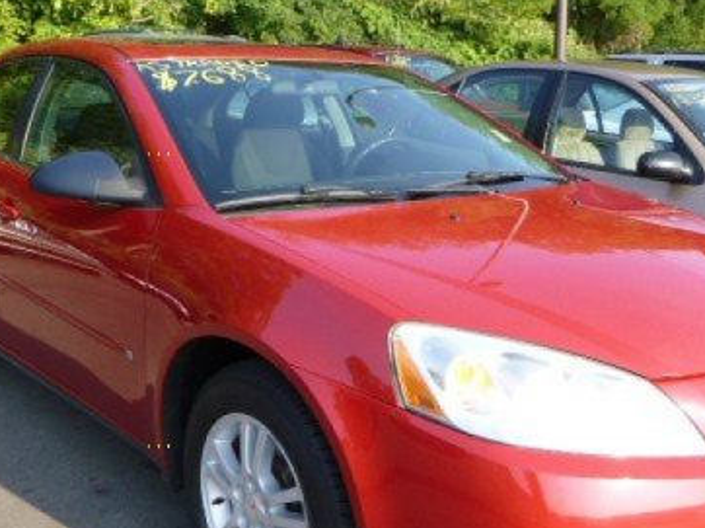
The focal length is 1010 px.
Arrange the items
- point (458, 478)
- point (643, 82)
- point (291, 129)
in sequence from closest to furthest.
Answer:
point (458, 478) < point (291, 129) < point (643, 82)

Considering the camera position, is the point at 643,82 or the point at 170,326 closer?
the point at 170,326

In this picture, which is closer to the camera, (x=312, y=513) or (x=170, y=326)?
(x=312, y=513)

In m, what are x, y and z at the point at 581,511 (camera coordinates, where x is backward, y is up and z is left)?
(-2.13, -0.52, -0.48)

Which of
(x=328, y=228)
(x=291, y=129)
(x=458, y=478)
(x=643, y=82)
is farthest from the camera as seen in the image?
(x=643, y=82)

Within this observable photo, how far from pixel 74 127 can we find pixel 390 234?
4.77ft

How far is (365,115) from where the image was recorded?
3640 millimetres

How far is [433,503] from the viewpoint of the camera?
2224mm

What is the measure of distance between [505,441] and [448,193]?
1.25 metres

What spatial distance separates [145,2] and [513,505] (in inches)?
575

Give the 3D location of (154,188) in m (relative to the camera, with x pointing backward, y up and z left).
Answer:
(-3.08, 0.23, 0.60)

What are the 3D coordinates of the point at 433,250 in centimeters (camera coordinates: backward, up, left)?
(-271, 4, -22)

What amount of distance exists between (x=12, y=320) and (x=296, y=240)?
5.58ft

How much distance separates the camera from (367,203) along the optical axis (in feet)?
10.1

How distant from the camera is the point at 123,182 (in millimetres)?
3095

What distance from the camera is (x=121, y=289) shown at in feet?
10.3

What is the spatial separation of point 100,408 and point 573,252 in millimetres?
1656

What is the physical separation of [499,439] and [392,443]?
243 millimetres

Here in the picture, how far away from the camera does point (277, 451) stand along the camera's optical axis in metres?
2.62

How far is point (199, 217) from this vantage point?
2.92m

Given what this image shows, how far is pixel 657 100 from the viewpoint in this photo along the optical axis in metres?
5.15

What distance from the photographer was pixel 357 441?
7.63 ft

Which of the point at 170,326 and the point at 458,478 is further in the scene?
the point at 170,326
